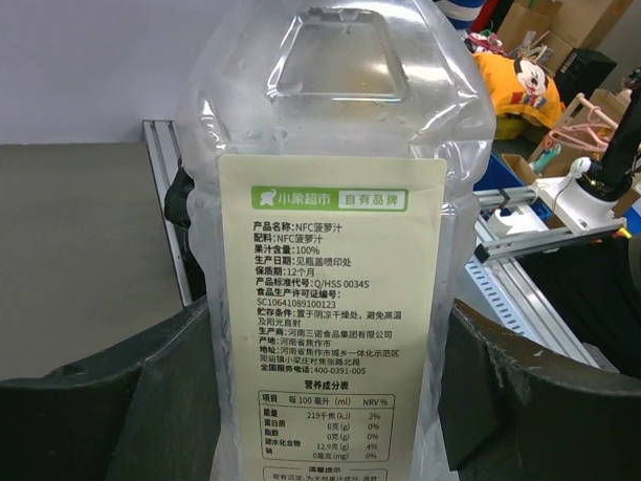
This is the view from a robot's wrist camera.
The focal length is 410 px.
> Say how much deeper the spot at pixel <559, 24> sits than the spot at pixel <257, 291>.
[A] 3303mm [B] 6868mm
A
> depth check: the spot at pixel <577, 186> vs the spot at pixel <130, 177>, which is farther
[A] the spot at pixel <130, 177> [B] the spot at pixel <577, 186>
B
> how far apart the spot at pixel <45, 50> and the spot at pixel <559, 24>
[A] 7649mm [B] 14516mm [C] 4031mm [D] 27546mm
C
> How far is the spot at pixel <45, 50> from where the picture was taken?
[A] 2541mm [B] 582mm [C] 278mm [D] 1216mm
B
